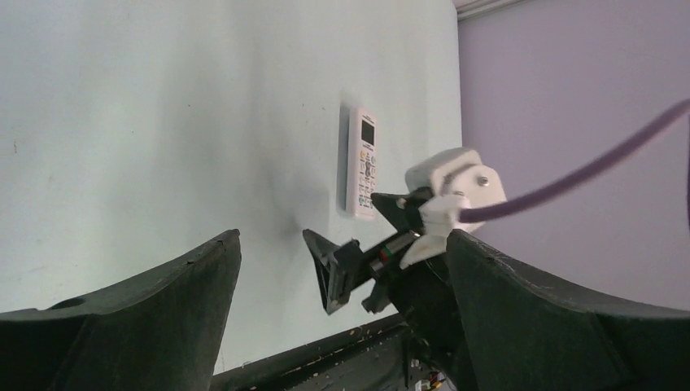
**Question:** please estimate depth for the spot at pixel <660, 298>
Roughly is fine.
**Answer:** Approx. 0.66 meters

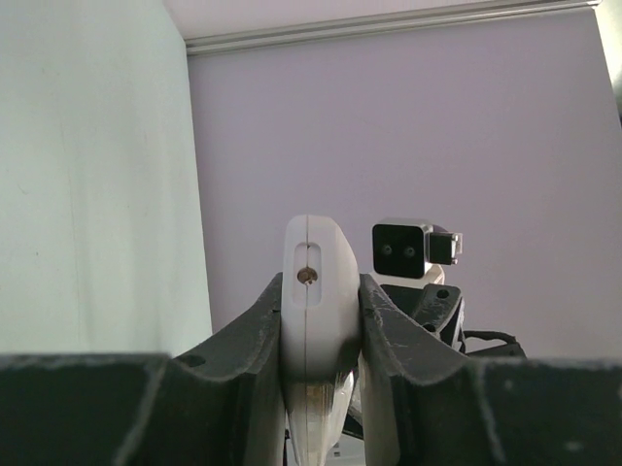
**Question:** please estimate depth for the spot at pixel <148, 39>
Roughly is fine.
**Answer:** Approx. 0.69 meters

